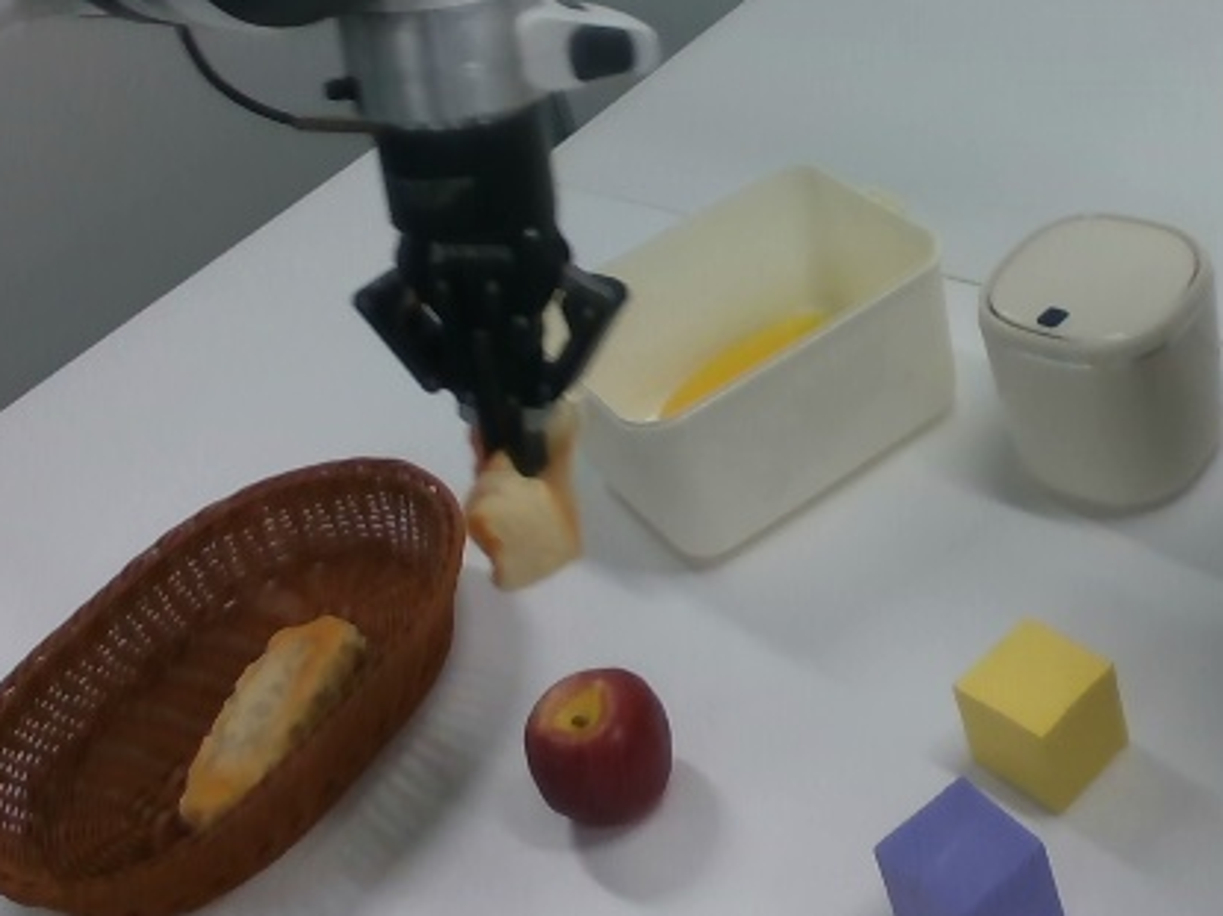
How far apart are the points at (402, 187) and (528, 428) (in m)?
0.133
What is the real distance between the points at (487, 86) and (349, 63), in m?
0.062
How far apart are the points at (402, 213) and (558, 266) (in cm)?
7.2
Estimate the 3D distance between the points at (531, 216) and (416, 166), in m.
0.055
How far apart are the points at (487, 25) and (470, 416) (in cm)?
19.8
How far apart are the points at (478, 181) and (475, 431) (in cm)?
13.5
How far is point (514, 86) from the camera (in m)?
0.764
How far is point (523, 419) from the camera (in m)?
0.832
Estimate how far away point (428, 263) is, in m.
0.814
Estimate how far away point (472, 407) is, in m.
0.834
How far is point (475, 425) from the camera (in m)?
0.837
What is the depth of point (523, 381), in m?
0.819
